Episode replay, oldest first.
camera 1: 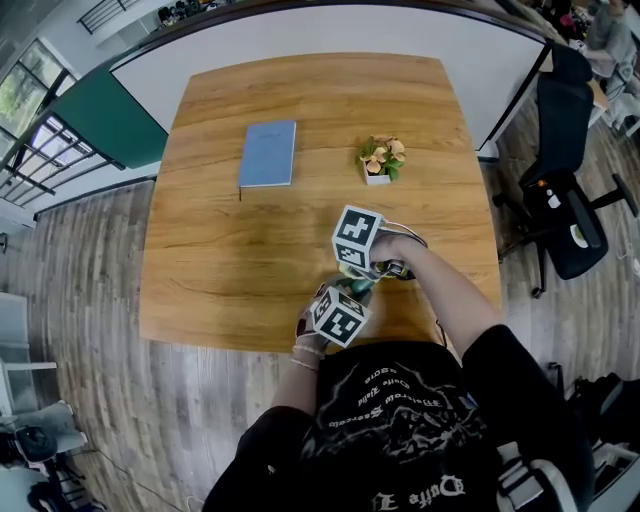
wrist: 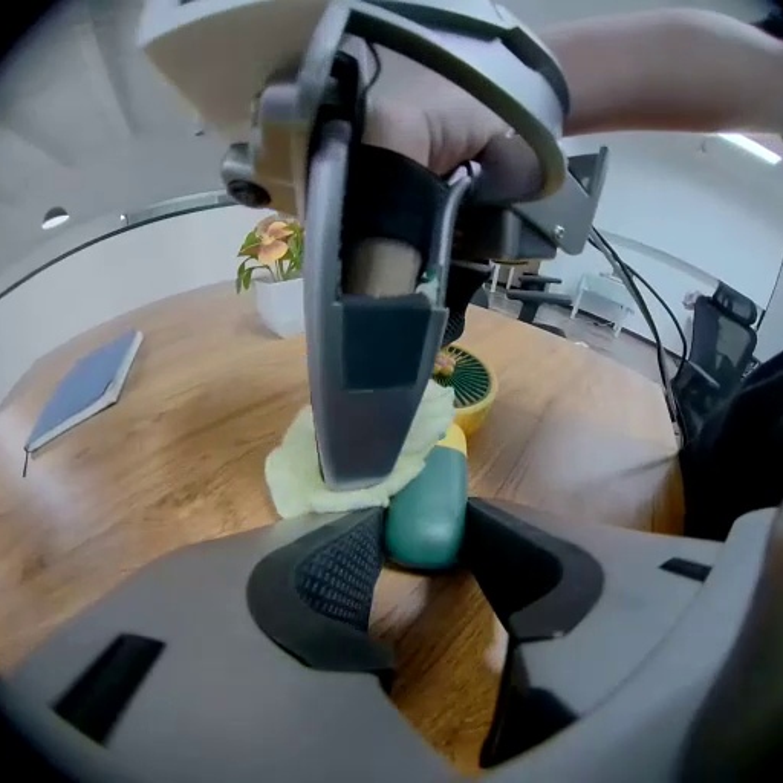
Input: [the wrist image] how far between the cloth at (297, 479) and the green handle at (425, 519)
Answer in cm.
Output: 6.2 cm
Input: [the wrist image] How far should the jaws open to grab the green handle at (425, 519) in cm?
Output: 2.9 cm
